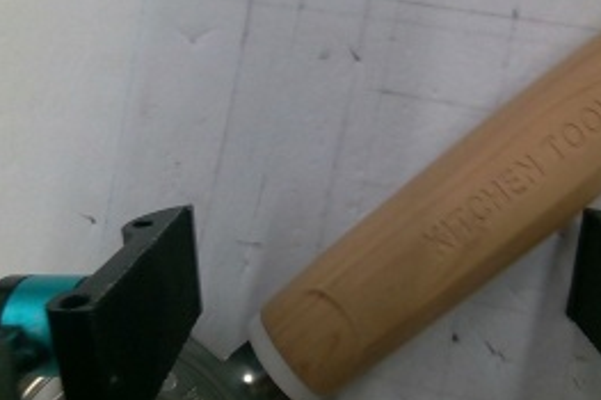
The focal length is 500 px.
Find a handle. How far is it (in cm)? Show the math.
Position in the image: (556, 147)
Opposite edges: (506, 105), (583, 205)
Span in pixels = sqrt((583 - 506)^2 + (205 - 105)^2) = 126 px
Actual span: about 2.2 cm
Depth = focal length * actual span / span in pixels = 500 * 2.2 / 126 = 8.7 cm
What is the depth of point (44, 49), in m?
0.115
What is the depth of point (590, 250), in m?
0.082
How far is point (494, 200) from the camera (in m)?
0.085
